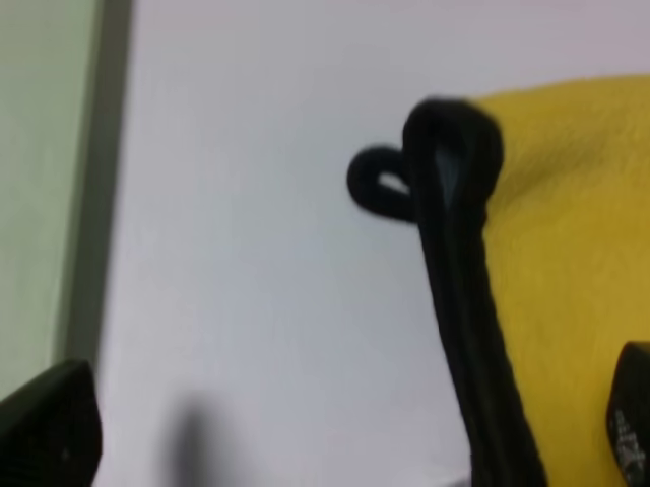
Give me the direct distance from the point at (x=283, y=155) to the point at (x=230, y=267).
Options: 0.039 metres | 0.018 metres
0.039 metres
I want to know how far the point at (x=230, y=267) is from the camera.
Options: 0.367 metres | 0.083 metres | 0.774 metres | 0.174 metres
0.174 metres
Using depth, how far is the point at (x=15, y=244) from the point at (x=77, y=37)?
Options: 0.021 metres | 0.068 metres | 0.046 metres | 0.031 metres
0.068 metres
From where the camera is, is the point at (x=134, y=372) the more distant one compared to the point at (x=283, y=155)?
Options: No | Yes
No
